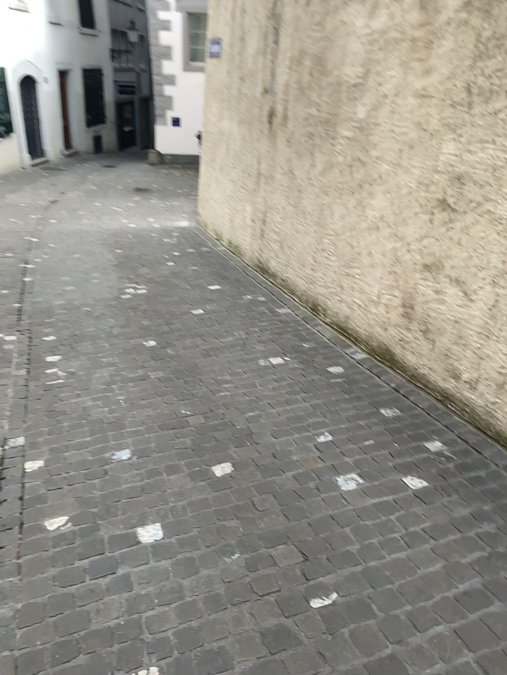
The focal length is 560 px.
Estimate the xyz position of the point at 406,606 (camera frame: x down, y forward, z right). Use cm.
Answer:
(88, 179, 49)

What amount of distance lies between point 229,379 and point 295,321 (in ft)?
4.05

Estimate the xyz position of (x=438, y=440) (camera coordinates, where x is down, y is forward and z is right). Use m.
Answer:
(0.54, 2.74, 0.91)

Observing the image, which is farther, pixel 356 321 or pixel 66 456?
pixel 356 321

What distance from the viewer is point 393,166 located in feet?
10.9

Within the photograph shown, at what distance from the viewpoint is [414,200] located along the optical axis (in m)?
3.13

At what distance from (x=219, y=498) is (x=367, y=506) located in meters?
0.62

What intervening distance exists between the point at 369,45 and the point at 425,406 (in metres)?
2.23

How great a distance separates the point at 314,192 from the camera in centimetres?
444

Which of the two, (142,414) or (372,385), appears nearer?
(142,414)

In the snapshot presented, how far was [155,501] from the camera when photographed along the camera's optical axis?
2.38 m

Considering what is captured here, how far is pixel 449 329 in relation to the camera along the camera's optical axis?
2896mm

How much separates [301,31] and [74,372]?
3.21 m

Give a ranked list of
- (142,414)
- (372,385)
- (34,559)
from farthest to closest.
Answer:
(372,385)
(142,414)
(34,559)

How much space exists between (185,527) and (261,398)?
120cm

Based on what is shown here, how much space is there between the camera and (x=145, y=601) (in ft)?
6.07

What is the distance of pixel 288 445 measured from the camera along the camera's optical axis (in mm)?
2771

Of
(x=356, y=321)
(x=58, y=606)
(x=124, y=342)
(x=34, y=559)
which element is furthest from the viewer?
(x=124, y=342)

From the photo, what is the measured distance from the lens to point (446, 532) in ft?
6.91

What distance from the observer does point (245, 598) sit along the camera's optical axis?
1.85 m

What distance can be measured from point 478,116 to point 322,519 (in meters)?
1.92

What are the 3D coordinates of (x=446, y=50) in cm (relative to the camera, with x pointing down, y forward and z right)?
(-139, 277, 96)

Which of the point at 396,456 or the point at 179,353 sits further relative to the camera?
the point at 179,353
